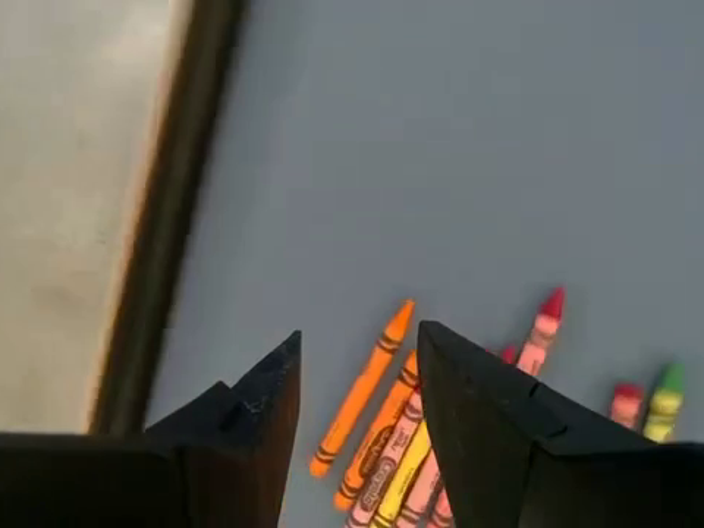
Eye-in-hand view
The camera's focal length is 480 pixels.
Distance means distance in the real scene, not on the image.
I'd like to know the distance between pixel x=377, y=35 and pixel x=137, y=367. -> My estimate is 18.9 centimeters.
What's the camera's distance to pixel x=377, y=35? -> I'd estimate 20.2 centimeters.
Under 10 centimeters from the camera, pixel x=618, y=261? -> no
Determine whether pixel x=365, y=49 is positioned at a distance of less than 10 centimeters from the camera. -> no
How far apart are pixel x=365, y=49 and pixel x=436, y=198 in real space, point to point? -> Somewhere around 7.1 centimeters.
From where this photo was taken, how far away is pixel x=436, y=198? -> 20.3 centimeters, roughly.
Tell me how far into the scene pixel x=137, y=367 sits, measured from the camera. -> Close to 22.4 centimeters.
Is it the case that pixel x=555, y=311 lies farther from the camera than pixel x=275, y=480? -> yes
